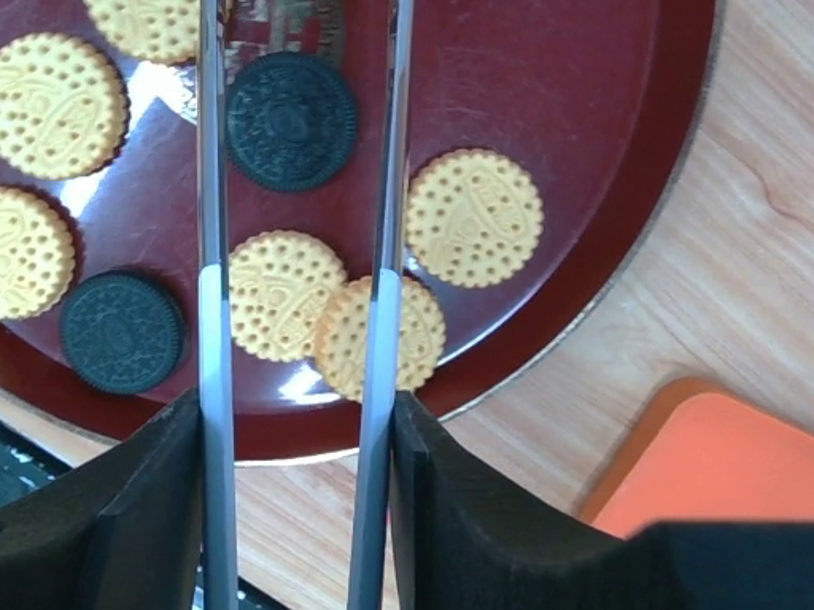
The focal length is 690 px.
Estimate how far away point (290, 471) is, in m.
0.279
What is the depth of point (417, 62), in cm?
23.4
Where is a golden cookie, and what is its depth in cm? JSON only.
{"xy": [476, 210], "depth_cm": 23.5}
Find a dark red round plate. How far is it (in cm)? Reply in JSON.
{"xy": [565, 23], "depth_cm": 23.0}
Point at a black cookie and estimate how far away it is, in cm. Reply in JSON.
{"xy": [290, 97], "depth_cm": 22.7}
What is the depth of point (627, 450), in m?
0.270
